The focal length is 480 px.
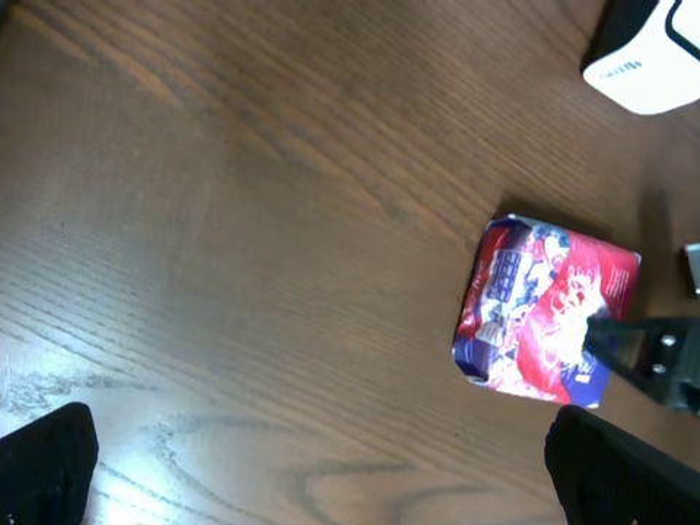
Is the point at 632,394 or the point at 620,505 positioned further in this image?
the point at 632,394

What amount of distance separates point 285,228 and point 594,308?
0.247m

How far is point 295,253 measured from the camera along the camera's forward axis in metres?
0.345

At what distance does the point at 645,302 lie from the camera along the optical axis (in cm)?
48.8

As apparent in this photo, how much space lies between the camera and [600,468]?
0.080 meters

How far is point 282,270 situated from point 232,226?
0.157 feet

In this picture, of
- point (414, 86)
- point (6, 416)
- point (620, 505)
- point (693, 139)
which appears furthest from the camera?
point (693, 139)

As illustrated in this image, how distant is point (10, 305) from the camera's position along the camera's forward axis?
27.8 centimetres

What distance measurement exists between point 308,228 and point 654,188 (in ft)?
1.154

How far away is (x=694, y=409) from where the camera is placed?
0.339 m

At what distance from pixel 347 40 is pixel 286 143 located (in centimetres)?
8.8

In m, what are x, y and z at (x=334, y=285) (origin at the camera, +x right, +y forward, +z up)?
(-0.012, 0.360, -0.017)

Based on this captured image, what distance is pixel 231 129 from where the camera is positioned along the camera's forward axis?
1.042 ft

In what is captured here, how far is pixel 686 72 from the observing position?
0.388 metres

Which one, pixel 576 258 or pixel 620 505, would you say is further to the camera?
pixel 576 258

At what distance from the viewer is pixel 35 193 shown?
0.277 m

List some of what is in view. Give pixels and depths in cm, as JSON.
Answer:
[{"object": "pale glare", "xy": [67, 393], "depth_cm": 29.6}]

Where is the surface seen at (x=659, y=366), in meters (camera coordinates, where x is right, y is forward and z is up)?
(0.215, 0.341, -0.073)
